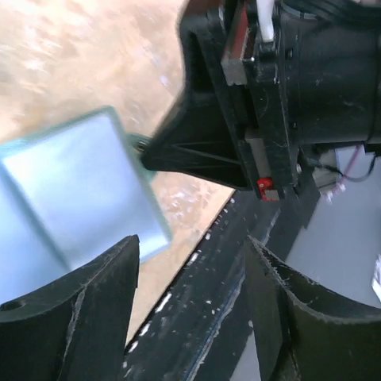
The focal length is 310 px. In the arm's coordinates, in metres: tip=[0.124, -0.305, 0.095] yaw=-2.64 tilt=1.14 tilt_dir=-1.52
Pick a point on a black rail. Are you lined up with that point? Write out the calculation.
Black rail: pixel (214, 285)
Where the gripper would land if it went straight down: (108, 239)
Offset right in the picture ≈ 0.104 m
Offset up in the picture ≈ -0.043 m
Picture right, in the arm's axes = (cos(yaw), sin(yaw)) = (cos(-2.64), sin(-2.64)) = (-0.877, -0.481)
Picture up, in the arm's axes = (-sin(yaw), cos(yaw)) = (0.481, -0.877)
Move = offset right × picture right + offset up × picture up = 0.104 × (-0.877, -0.481) + (-0.043) × (0.481, -0.877) = (-0.112, -0.012) m
Target = tip + move = (0.124, -0.305) + (-0.112, -0.012) = (0.012, -0.317) m
Length of the move = √((-0.112)² + (-0.012)²) = 0.113 m
Lined up (within 0.02 m)? 0.113 ≥ 0.02, so no
